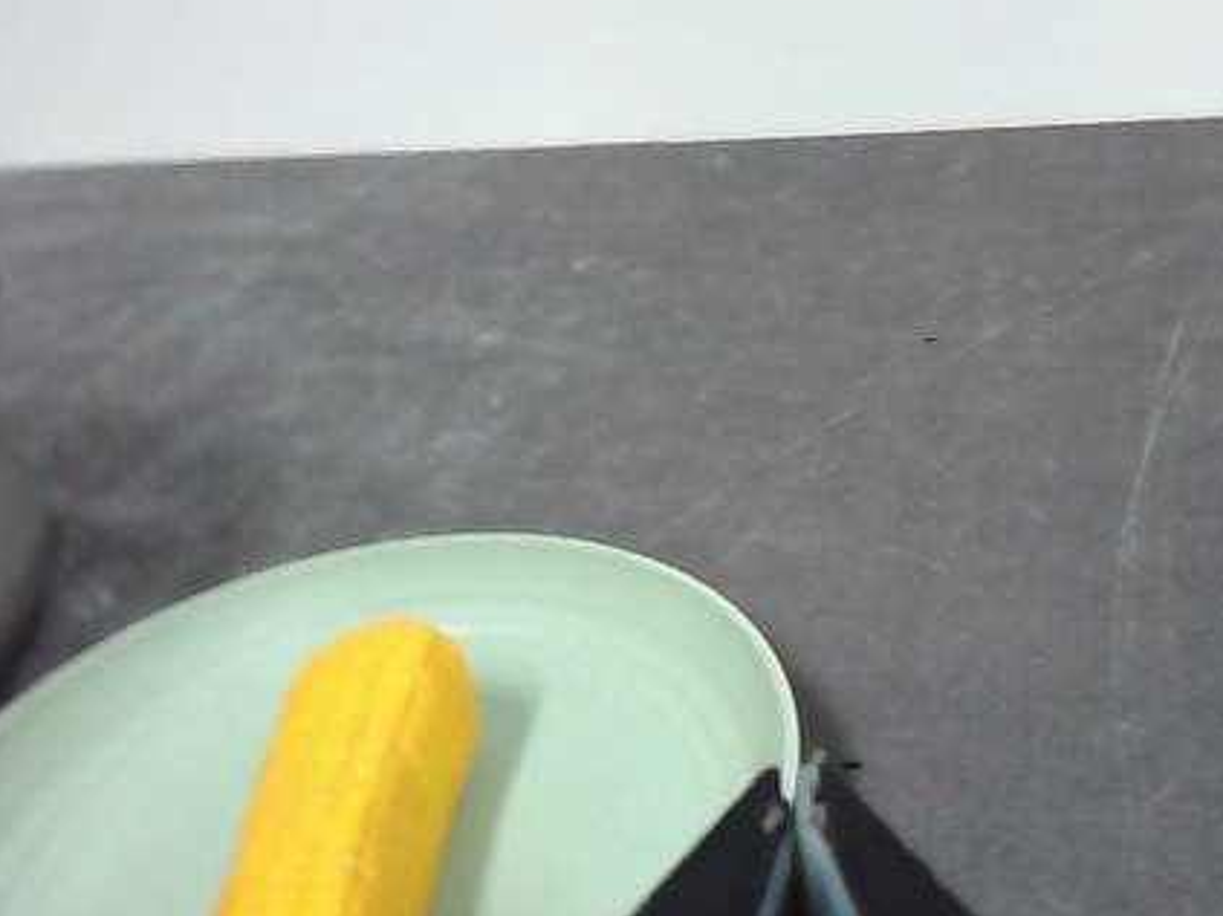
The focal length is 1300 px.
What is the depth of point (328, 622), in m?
0.356
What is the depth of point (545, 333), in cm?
54.4
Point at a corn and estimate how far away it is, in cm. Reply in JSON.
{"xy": [322, 914], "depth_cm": 23.8}
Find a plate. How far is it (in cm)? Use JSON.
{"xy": [39, 891], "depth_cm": 29.2}
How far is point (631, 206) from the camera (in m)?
0.671
